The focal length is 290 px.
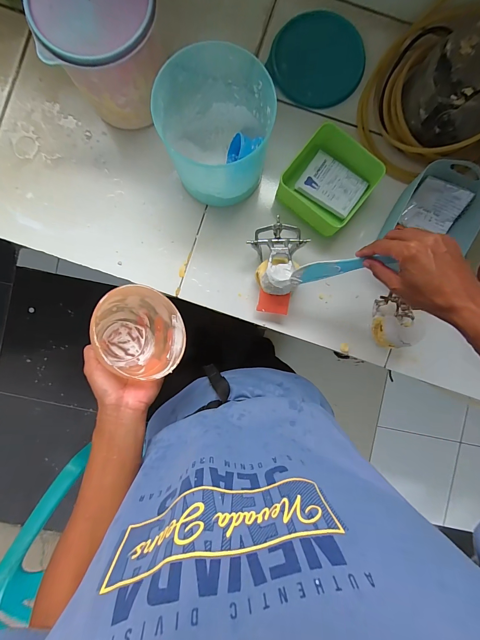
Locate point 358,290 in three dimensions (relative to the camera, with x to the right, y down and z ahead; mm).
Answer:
(216, -53, 531)

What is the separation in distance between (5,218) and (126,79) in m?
0.318

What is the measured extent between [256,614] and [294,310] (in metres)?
0.425

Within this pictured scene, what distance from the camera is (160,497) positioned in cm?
27.4

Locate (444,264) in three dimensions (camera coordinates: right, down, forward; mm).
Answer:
(219, -60, 313)

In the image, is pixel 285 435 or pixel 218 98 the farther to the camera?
pixel 218 98

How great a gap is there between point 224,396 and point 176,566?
0.806 ft

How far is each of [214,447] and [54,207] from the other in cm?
51.4

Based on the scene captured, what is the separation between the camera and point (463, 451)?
1.358 meters

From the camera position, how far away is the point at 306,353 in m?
1.380

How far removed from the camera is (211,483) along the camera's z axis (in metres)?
0.252

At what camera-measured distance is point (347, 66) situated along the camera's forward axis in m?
0.525

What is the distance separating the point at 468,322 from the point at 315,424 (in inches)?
7.89

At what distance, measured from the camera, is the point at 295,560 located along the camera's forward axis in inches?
7.30

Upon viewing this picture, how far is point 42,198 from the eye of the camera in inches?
20.90

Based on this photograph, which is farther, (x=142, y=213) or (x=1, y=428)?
(x=1, y=428)

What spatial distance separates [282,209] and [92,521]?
526 mm

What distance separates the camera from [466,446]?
4.426ft

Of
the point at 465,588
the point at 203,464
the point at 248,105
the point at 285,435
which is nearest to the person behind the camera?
the point at 465,588

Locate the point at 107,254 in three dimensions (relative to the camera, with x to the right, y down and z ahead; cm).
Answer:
(-24.0, -11.8, 52.9)

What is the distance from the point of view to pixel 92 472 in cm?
33.9

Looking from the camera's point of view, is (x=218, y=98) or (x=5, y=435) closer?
(x=218, y=98)

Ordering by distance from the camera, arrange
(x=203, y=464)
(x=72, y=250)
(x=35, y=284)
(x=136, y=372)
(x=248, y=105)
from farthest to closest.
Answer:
(x=35, y=284), (x=72, y=250), (x=248, y=105), (x=136, y=372), (x=203, y=464)
